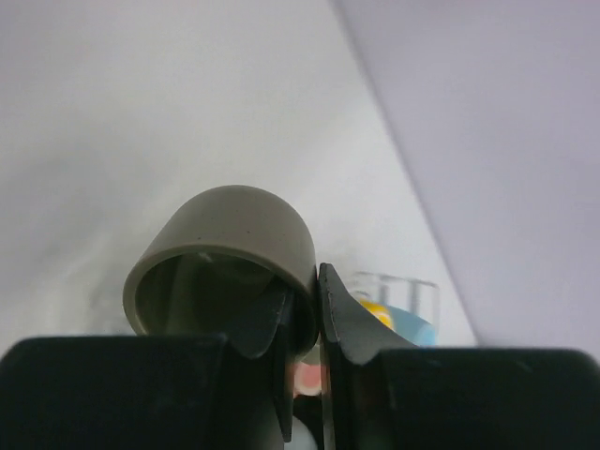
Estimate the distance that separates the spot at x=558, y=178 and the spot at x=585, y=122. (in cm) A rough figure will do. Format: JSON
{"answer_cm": 10}
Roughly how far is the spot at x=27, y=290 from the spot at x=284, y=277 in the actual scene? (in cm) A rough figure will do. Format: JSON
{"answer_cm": 27}
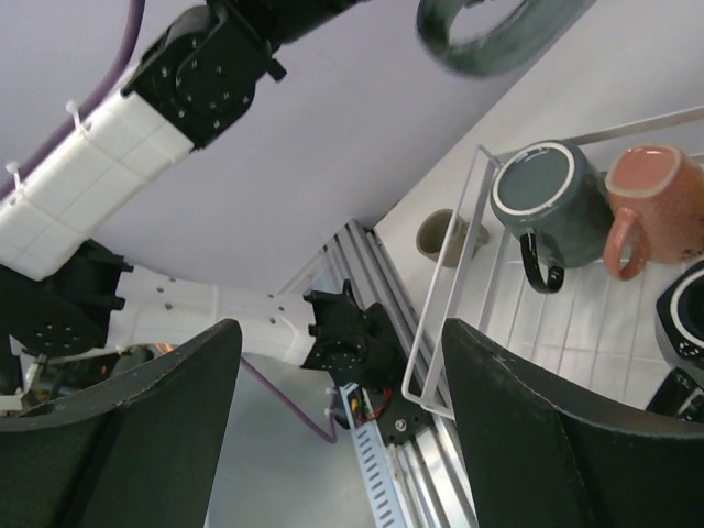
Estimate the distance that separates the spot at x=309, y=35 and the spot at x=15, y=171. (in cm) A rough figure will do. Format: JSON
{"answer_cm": 42}
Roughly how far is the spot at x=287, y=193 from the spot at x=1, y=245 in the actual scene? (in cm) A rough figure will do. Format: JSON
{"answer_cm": 46}
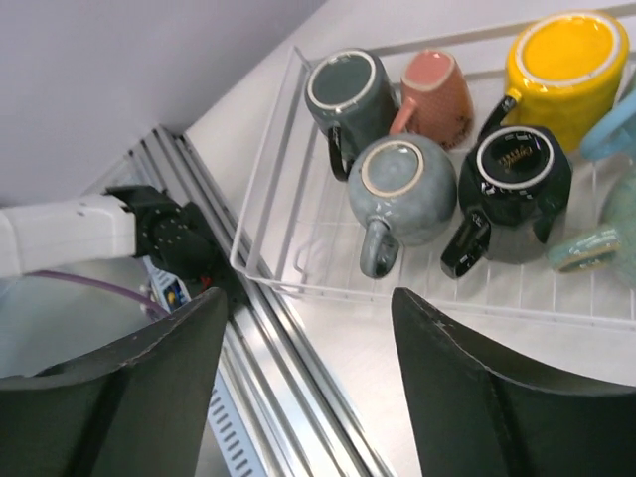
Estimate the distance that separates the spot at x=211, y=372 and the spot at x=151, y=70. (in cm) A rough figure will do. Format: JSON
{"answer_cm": 65}
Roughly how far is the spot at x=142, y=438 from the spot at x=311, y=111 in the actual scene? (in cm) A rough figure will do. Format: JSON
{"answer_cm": 36}
